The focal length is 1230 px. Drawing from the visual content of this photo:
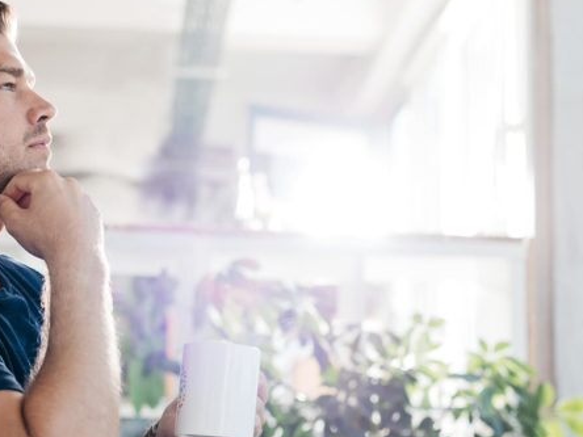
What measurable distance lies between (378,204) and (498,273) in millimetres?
5314

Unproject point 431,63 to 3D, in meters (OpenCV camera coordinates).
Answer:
(0.77, -0.86, 6.83)

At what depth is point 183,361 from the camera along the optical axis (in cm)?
118

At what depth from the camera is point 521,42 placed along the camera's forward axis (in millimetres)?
3666

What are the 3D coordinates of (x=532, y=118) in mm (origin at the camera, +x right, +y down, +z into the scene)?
(677, -280, 3471)

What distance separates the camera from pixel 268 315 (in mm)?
2970

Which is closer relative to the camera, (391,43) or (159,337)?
(159,337)

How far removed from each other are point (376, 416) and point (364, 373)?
0.11 metres

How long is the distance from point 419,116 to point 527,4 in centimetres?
349

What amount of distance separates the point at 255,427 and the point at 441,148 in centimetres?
519

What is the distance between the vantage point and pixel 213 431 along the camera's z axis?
1137 millimetres

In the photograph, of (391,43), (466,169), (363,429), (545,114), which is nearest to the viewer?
(363,429)

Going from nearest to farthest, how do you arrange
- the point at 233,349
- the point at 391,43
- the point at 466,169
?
the point at 233,349
the point at 466,169
the point at 391,43

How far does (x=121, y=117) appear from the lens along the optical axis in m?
9.47

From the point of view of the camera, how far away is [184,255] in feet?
9.99

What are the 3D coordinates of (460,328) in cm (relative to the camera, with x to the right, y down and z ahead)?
(43, 28, 318)

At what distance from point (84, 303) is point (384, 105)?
281 inches

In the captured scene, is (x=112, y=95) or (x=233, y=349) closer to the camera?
(x=233, y=349)

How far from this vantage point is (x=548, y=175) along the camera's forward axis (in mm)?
3366

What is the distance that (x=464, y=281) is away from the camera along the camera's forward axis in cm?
324

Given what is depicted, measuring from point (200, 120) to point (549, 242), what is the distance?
5925 millimetres

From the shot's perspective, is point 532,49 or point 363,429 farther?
point 532,49

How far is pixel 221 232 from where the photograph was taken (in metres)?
3.07
